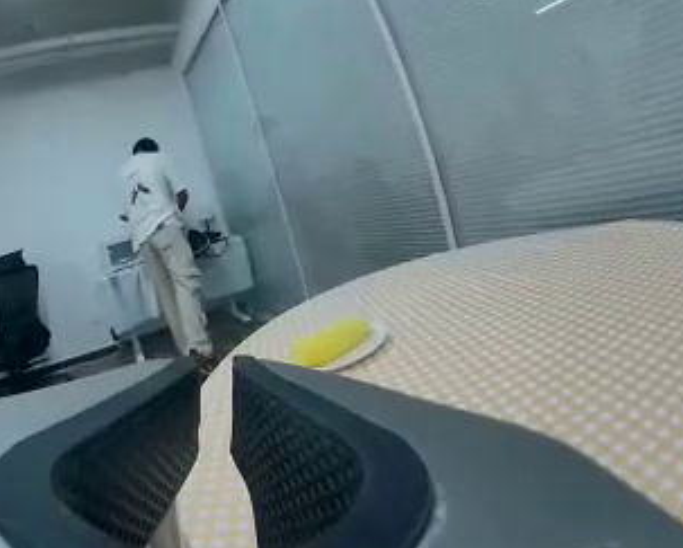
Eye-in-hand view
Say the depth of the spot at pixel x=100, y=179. about 2383 mm
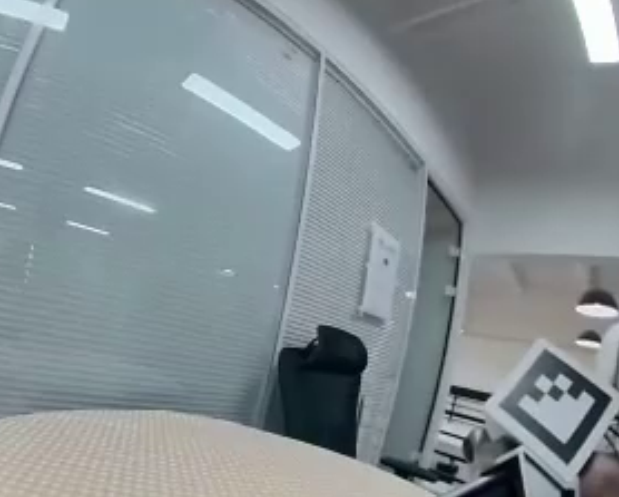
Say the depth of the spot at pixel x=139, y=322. about 871 mm
